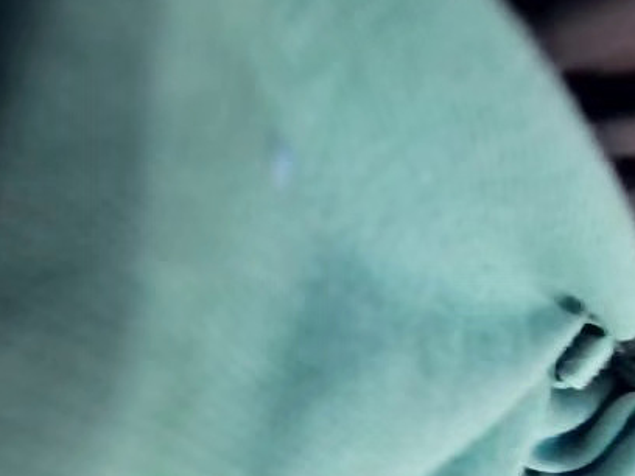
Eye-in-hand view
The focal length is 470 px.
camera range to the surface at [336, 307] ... 2 in.
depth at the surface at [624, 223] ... 2 in.
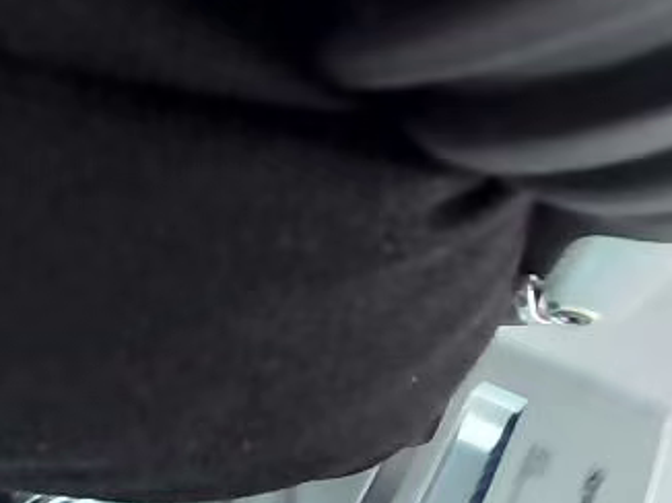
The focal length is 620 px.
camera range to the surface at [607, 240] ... 4 in.
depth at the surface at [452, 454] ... 14 in.
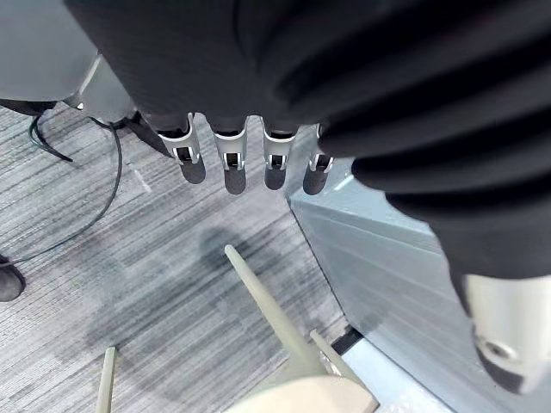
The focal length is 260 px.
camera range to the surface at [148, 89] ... 3 in.
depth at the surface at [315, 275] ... 32 in.
